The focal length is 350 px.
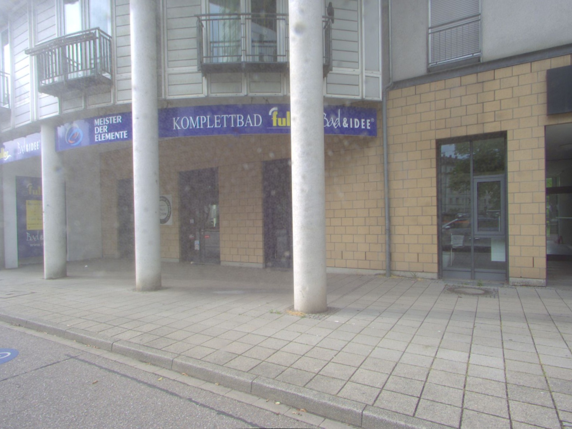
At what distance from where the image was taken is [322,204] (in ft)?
17.0

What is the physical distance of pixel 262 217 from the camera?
10.1 metres

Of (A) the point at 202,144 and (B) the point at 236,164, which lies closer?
(B) the point at 236,164

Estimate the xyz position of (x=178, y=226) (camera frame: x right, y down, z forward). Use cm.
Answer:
(-365, 38, 1179)

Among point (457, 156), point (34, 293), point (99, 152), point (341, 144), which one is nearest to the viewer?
point (34, 293)

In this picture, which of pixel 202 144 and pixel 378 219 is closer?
pixel 378 219

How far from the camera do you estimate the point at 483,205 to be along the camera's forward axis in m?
7.67

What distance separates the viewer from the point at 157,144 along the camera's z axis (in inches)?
285

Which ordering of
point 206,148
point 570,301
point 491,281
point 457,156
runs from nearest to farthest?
1. point 570,301
2. point 491,281
3. point 457,156
4. point 206,148

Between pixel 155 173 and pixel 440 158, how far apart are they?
20.5 feet

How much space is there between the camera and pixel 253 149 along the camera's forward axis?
1023 cm

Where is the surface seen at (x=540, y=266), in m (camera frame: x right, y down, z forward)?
(4.87, 0.96, 6.87)

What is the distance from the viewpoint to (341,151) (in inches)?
346

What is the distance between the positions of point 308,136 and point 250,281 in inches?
157

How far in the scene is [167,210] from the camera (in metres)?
11.9

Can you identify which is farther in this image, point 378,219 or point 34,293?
point 378,219

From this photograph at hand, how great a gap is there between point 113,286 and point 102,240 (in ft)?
24.4

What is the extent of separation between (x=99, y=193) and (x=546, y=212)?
1436 centimetres

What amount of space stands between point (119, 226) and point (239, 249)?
599cm

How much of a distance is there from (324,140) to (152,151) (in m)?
3.78

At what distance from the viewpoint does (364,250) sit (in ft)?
28.1

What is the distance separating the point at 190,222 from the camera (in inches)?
474

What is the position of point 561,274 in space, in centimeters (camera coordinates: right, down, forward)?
(631, 133, 822)
